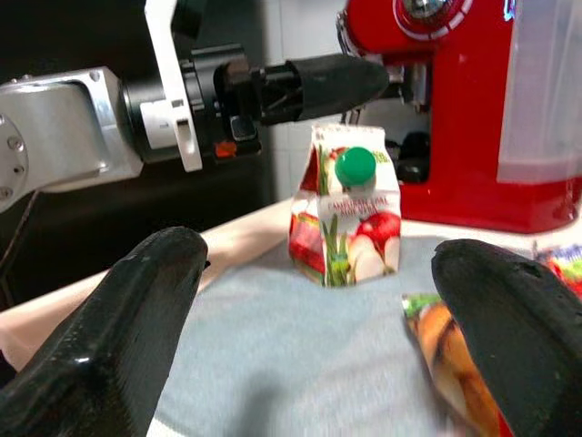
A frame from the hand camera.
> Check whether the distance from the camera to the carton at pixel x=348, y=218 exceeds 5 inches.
yep
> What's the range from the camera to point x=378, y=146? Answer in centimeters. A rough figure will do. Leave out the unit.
29
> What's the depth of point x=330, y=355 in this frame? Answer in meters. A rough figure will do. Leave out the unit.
0.19
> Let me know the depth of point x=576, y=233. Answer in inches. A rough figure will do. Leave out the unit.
14
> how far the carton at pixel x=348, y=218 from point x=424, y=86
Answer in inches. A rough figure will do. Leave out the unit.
10
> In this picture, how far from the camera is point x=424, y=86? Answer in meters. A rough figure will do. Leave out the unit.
0.44
